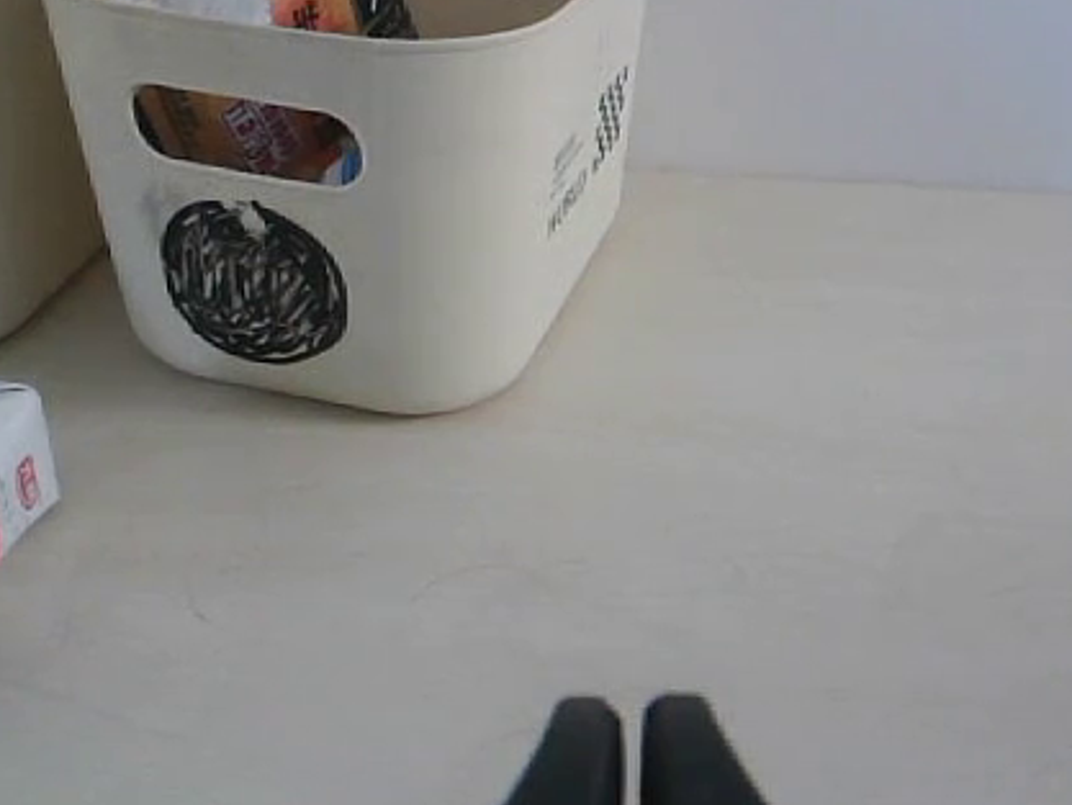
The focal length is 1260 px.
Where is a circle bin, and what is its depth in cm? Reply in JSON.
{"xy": [435, 266], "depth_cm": 42.1}
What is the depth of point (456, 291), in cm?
43.1
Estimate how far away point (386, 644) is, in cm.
37.1
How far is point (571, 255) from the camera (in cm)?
51.4
